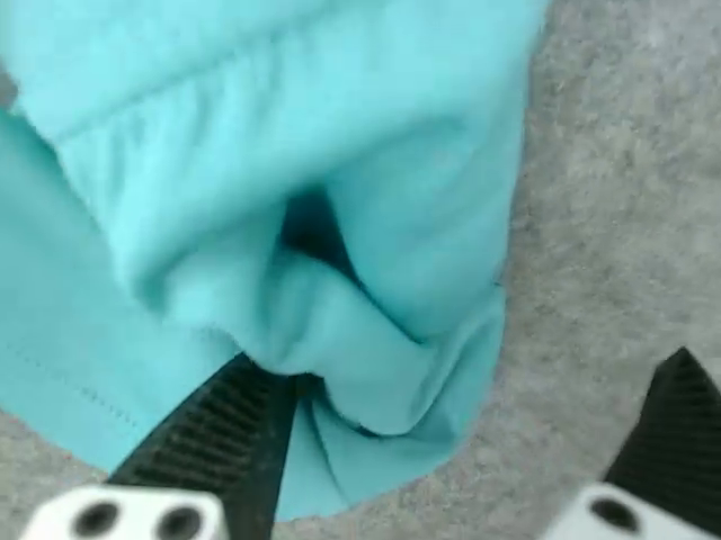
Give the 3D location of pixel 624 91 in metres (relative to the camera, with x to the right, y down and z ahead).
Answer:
(0.063, -0.040, 0.121)

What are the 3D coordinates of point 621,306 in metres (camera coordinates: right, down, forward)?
(0.075, 0.012, 0.145)

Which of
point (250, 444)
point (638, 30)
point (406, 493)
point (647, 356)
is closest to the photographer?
point (250, 444)

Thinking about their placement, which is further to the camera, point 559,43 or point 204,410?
point 559,43

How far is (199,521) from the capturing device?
71mm

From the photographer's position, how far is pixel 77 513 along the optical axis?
70 mm

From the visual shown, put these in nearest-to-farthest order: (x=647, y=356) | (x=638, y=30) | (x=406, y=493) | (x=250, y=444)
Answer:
(x=250, y=444)
(x=638, y=30)
(x=647, y=356)
(x=406, y=493)

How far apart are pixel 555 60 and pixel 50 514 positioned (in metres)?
0.129

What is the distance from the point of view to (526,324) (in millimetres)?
147

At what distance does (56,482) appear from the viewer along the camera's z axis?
0.571 feet

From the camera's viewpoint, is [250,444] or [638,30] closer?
[250,444]

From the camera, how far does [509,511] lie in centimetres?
18.0

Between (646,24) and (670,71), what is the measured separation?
13 millimetres

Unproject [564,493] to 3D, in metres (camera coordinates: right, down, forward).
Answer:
(0.072, 0.079, 0.176)

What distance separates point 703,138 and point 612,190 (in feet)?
0.078

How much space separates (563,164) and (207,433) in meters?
0.102

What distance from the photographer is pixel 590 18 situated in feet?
0.375

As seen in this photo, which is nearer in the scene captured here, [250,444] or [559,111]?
[250,444]

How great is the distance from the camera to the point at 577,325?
0.484ft

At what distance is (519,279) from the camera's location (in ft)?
0.463

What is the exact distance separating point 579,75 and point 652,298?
6.7 centimetres

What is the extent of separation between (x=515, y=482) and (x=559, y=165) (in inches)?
4.28

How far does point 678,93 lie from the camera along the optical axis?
0.397 ft
